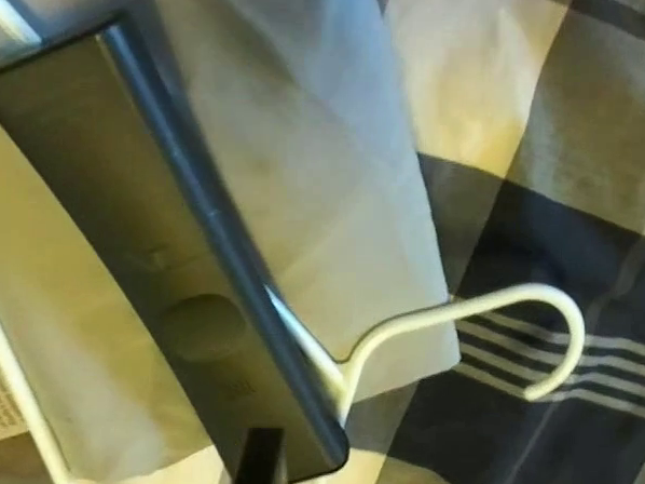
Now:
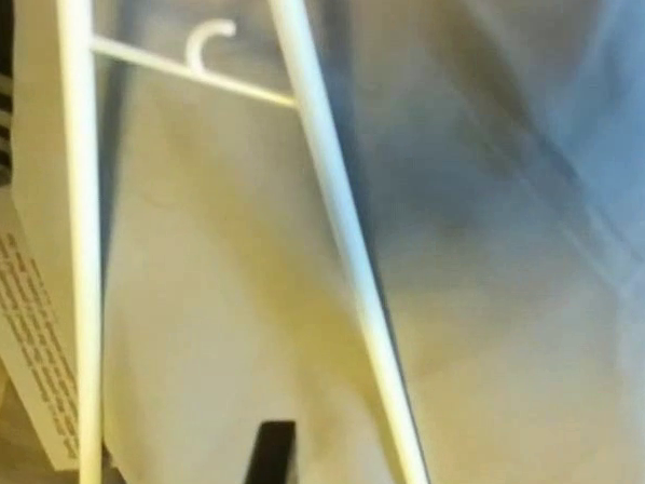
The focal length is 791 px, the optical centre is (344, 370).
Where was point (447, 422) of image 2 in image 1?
[291, 325]
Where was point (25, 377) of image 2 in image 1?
out of view
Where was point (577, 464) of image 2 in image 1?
[392, 337]
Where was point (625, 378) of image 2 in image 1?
[409, 264]
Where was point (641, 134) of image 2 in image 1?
[377, 85]
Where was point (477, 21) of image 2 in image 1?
[249, 21]
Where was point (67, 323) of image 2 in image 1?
out of view
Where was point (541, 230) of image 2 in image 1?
[326, 163]
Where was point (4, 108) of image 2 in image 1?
out of view
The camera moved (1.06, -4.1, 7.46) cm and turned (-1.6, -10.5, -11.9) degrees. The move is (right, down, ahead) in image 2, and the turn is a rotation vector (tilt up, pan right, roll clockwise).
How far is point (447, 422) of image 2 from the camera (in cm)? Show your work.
Match in image 1: (291, 325)
Lens distortion: small
Without the rotation = (291, 325) rotated by (1.6, 10.5, 11.9) degrees = (448, 308)
Shift in y = 308 - 422 = -114 px
Pixels from centre = 308 - 370 = -62 px
Depth = (focal length × move down - pixels from centre × move ahead) / shift = (791 × (-4.1) - (-62) × 7.46) / (-114) = (-3243.1 - (-462.52)) / (-114) = -2780.58 / (-114) = 24.4 cm
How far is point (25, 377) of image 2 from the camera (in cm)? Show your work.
Match in image 1: out of view, so can't triangulate
Estimated depth ≈ 27.1 cm
